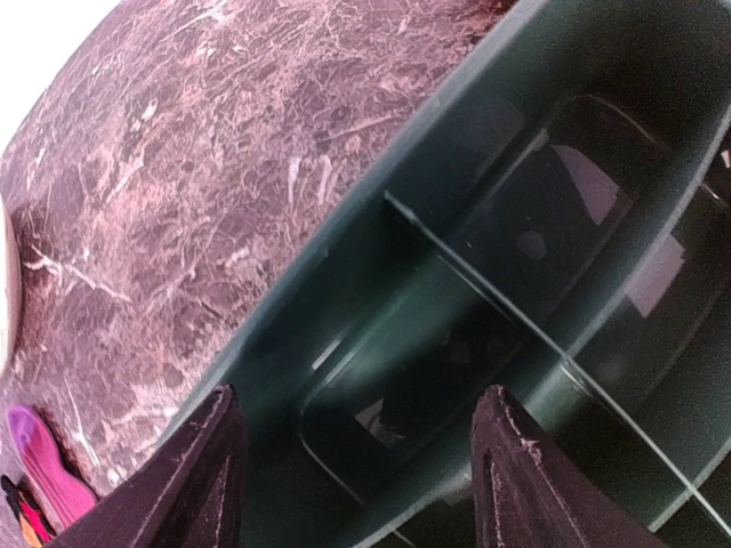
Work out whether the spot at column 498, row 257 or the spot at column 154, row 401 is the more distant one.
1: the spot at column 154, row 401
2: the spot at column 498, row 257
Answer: 1: the spot at column 154, row 401
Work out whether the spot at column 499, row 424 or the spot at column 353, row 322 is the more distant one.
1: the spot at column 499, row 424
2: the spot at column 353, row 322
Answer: 2: the spot at column 353, row 322
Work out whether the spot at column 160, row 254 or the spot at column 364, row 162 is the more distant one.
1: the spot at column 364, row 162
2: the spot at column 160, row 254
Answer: 2: the spot at column 160, row 254
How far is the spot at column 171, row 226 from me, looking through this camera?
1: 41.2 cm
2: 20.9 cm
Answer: 2: 20.9 cm
